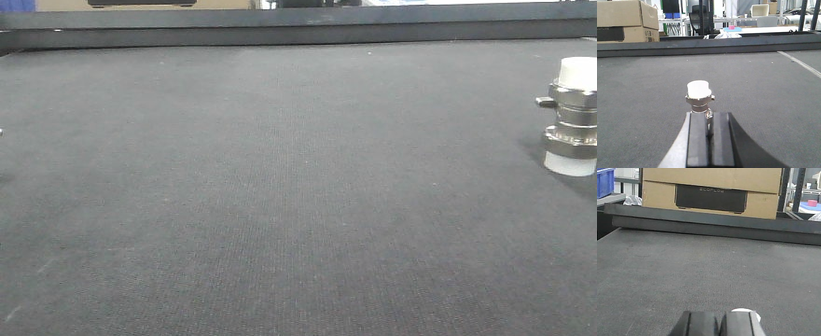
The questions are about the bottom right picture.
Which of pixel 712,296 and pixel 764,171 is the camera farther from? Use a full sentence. Between pixel 712,296 and pixel 764,171, the one lying at greater depth is pixel 764,171.
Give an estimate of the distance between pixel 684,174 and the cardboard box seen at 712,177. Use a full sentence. The estimated distance from the cardboard box seen at 712,177 to pixel 684,174 is 91mm.
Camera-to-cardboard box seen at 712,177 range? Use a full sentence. The camera depth at the cardboard box seen at 712,177 is 932mm.
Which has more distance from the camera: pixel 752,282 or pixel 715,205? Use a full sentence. Comparing pixel 752,282 and pixel 715,205, the more distant object is pixel 715,205.
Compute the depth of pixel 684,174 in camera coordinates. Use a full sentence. From the lens, pixel 684,174 is about 931mm away.
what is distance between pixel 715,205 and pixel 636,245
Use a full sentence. Pixel 715,205 and pixel 636,245 are 303mm apart.
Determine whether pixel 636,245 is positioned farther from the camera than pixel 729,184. No
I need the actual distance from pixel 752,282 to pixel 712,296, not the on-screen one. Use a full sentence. Pixel 752,282 and pixel 712,296 sit about 120mm from each other.
